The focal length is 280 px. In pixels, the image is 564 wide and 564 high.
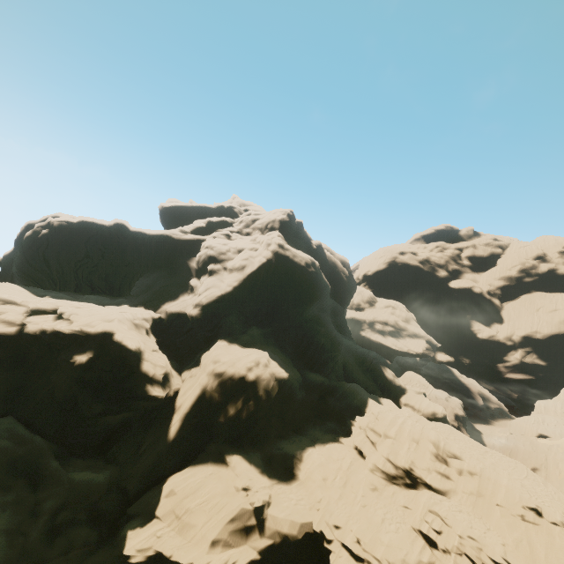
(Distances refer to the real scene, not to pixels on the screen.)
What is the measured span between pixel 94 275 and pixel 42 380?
21342 mm

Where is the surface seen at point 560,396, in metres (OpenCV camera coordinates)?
(69.61, 28.48, 70.38)

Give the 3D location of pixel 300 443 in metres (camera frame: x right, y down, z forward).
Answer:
(1.70, 15.19, 26.48)

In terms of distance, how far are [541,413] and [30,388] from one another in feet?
323

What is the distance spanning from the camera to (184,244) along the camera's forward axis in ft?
153

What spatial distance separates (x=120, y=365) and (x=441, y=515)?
26.7 meters

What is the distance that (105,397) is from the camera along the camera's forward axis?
77.0 feet

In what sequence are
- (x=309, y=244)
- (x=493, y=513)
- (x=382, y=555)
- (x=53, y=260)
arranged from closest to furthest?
(x=382, y=555)
(x=493, y=513)
(x=53, y=260)
(x=309, y=244)

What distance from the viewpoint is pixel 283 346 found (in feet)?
125

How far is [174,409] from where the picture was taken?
26.0 metres

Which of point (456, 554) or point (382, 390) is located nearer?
point (456, 554)

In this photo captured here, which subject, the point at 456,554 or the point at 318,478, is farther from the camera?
the point at 318,478

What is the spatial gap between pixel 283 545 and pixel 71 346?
22375 mm

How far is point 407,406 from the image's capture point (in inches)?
1791

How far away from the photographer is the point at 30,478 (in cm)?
1978

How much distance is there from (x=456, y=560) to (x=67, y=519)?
24.4 meters

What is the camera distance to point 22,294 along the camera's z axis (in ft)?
104

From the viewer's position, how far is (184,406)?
25.1 meters

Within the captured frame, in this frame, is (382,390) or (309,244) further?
(309,244)

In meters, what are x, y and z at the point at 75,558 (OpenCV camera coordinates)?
(-12.57, 16.81, 17.16)

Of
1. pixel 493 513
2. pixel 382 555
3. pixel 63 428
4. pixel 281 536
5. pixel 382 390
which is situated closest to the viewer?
pixel 382 555

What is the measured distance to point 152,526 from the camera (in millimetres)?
17922

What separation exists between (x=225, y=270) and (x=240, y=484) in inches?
1077
